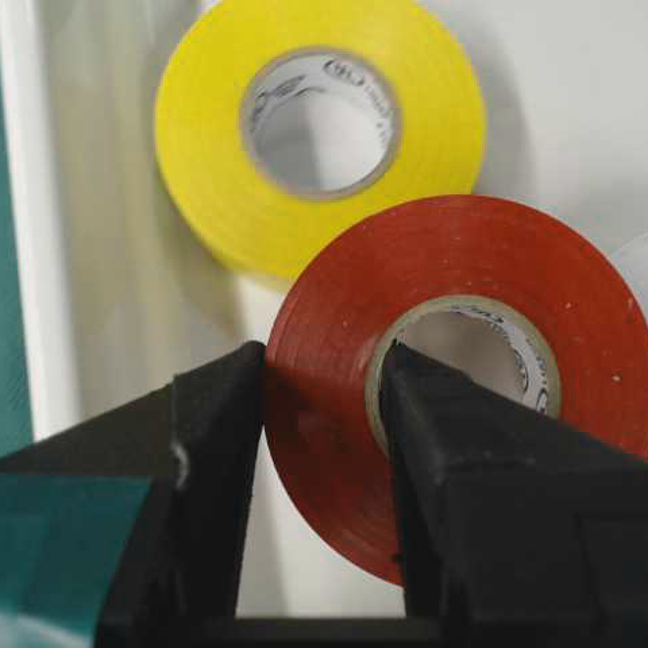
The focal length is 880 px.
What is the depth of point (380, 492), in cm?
13.9
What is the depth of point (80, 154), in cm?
17.9
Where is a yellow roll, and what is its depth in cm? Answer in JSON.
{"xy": [385, 50], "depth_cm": 20.3}
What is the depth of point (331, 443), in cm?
14.0
